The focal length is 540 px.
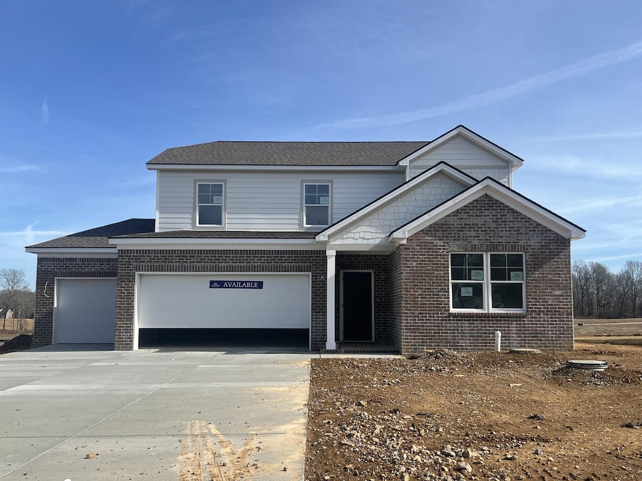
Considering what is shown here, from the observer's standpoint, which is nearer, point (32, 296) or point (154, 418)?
point (154, 418)

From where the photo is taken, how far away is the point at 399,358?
13.6 metres

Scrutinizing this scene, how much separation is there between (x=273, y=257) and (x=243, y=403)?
315 inches

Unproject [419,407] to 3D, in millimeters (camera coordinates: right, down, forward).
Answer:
(1471, 2489, 8023)

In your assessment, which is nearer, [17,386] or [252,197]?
[17,386]

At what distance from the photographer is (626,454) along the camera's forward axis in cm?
567

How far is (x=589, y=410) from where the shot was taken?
786cm

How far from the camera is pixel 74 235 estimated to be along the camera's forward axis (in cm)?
1883

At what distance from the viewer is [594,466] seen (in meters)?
5.32

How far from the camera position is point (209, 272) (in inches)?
639

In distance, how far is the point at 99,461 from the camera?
5738 mm

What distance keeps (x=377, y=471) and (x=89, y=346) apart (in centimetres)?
1464

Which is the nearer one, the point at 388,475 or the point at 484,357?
the point at 388,475

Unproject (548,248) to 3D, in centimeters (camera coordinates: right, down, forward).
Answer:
(606, 23, 1435)

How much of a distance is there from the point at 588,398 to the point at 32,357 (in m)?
13.8

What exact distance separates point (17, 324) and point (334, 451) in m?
52.0

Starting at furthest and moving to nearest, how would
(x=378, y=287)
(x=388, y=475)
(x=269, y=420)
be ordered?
(x=378, y=287)
(x=269, y=420)
(x=388, y=475)

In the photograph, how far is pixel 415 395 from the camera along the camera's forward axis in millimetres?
8961

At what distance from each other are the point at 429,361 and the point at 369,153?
8.85 metres

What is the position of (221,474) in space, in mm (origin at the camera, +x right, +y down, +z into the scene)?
(-970, 2286, 5258)

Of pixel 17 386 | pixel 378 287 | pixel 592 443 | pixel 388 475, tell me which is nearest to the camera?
pixel 388 475

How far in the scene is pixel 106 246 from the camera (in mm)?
17547

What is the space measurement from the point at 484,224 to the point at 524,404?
6943 mm
